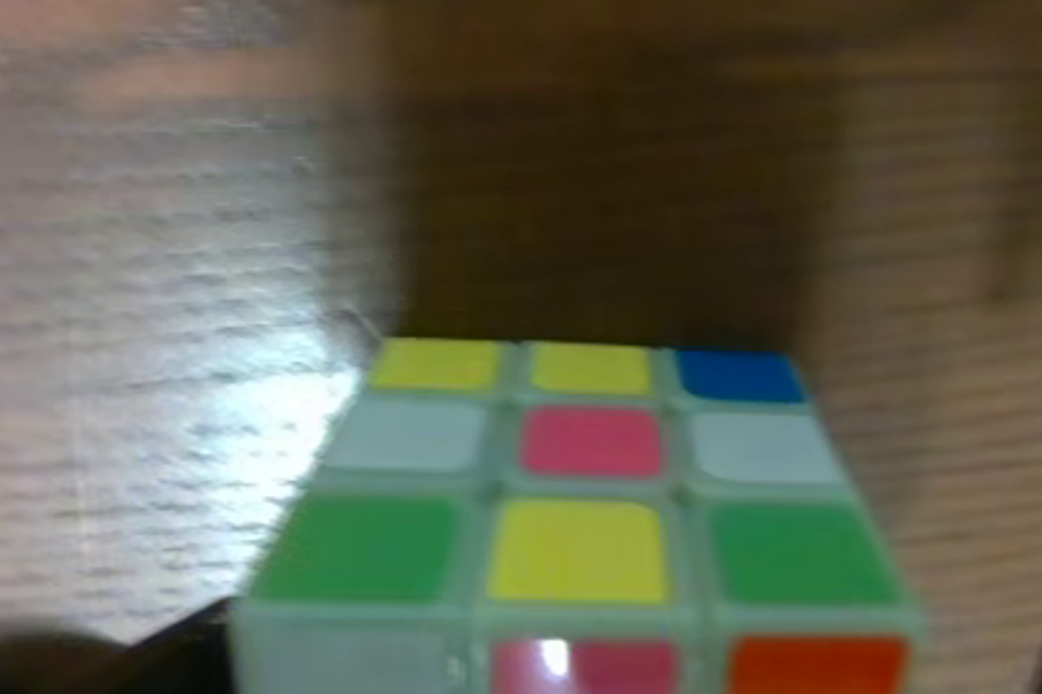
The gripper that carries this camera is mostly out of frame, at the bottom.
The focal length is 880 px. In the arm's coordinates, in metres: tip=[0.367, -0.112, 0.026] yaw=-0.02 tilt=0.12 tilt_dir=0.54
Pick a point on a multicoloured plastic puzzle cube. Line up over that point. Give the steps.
Multicoloured plastic puzzle cube: at (579, 622)
Where the gripper would land: (648, 679)
Offset right in the image ≈ -0.007 m
Offset up in the image ≈ 0.022 m
Image right, in the arm's axes = (cos(yaw), sin(yaw)) = (cos(-0.02), sin(-0.02)) = (1.000, -0.020)
Image up, in the arm's axes = (-sin(yaw), cos(yaw)) = (0.020, 1.000)
Move = offset right * image right + offset up * image up = -0.007 * (1.000, -0.020) + 0.022 * (0.020, 1.000) = (-0.007, 0.022) m
Target = tip + move = (0.367, -0.112) + (-0.007, 0.022) = (0.360, -0.090) m
Distance to move = sqrt((-0.007)^2 + 0.022^2) = 0.023 m
Lined up before the move (within 0.02 m)? 0.023 >= 0.02, so no
